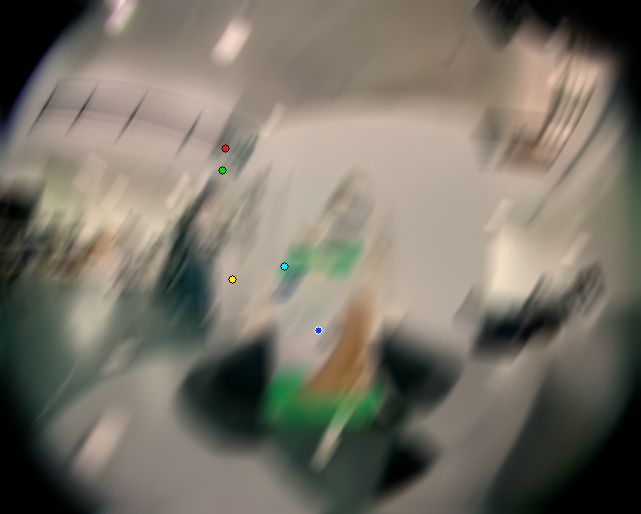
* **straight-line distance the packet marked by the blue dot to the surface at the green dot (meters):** 3.87
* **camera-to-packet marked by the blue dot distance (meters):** 0.07
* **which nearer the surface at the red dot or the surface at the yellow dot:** surface at the yellow dot
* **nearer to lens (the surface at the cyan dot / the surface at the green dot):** surface at the cyan dot
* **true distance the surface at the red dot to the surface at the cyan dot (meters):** 4.22
